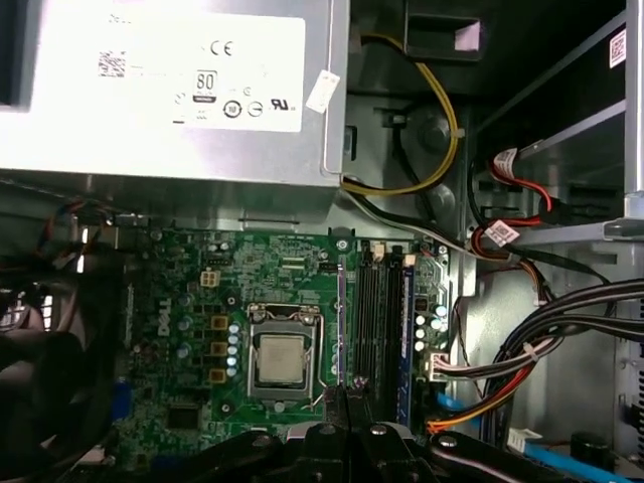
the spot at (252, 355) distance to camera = 28 cm
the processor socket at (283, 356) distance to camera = 28 cm
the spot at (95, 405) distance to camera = 21 cm
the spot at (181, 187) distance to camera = 17 cm
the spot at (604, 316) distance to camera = 21 cm
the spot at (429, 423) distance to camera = 26 cm
